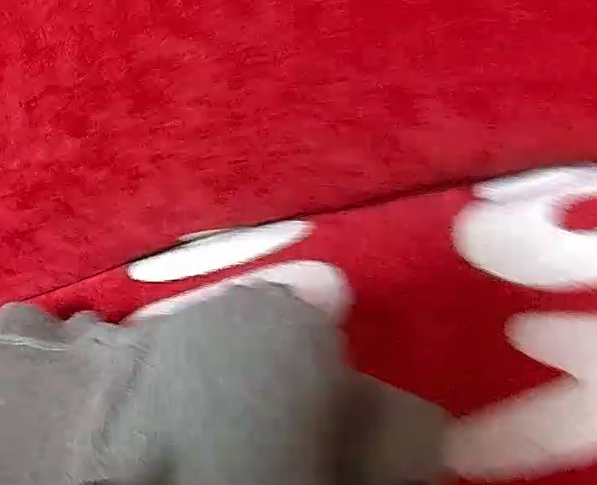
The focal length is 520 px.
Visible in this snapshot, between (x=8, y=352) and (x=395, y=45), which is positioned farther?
(x=8, y=352)

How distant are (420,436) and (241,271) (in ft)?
0.430

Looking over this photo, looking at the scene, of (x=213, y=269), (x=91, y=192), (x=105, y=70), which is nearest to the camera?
(x=105, y=70)

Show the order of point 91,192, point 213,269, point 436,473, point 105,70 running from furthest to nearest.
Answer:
1. point 213,269
2. point 91,192
3. point 105,70
4. point 436,473

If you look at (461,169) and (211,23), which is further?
(461,169)

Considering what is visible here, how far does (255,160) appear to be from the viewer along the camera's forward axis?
0.214 metres

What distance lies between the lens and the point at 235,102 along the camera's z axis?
19.4 centimetres

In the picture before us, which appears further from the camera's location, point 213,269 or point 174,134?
point 213,269

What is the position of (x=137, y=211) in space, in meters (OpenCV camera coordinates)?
(-0.075, -0.017, 0.239)

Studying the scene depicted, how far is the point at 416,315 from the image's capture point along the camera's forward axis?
21.2 centimetres

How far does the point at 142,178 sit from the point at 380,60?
114mm

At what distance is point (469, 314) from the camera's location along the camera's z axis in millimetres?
203

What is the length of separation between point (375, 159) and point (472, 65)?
57 mm

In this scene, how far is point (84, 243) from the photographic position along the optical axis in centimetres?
25.7

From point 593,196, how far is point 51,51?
242 mm

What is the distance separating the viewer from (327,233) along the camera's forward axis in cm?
26.1

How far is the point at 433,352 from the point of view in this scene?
19.6 cm

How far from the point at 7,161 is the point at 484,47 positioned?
211 mm

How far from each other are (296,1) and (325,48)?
20 mm

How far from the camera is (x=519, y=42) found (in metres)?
0.163

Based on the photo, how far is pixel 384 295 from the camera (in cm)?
22.5

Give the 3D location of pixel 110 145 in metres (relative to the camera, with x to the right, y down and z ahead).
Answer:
(-0.079, -0.044, 0.211)

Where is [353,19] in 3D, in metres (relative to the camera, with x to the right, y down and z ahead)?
(0.020, -0.078, 0.168)
